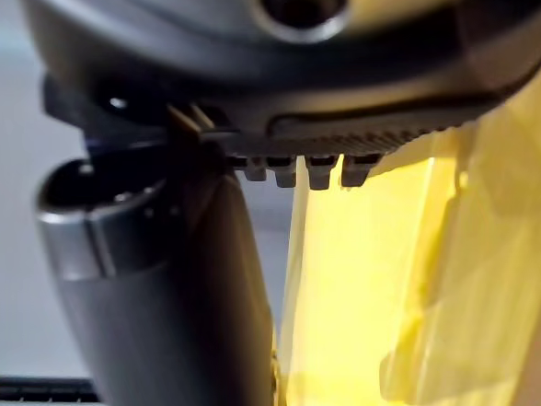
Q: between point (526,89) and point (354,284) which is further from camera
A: point (354,284)
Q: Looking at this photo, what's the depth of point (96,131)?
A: ~0.053 meters
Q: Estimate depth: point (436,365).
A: ~0.136 meters
